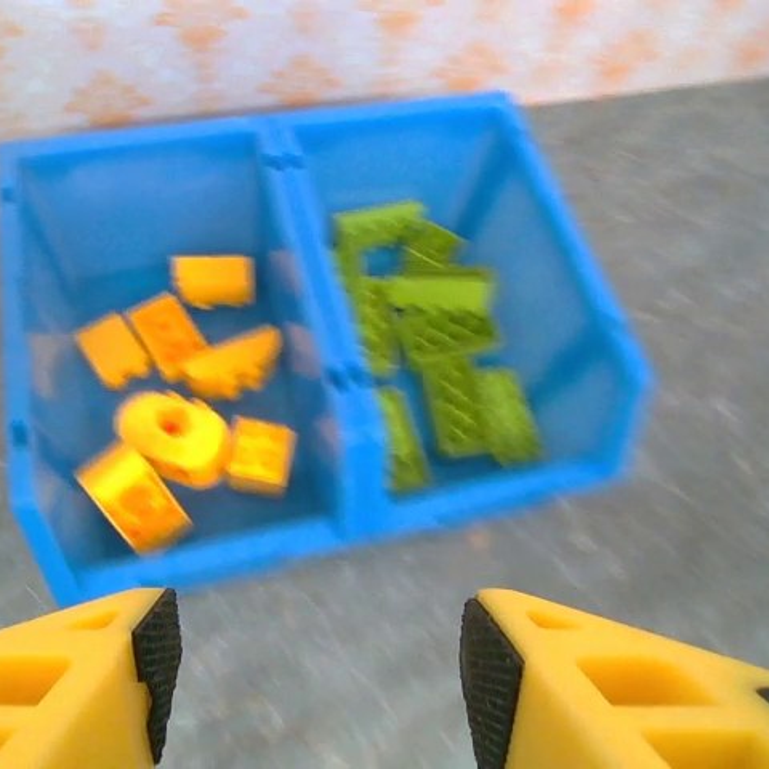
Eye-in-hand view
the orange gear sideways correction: Left 8.3 centimetres
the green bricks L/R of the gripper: Right
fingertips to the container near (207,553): 22.8 centimetres
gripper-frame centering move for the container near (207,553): Left 5.6 centimetres, down 13.8 centimetres
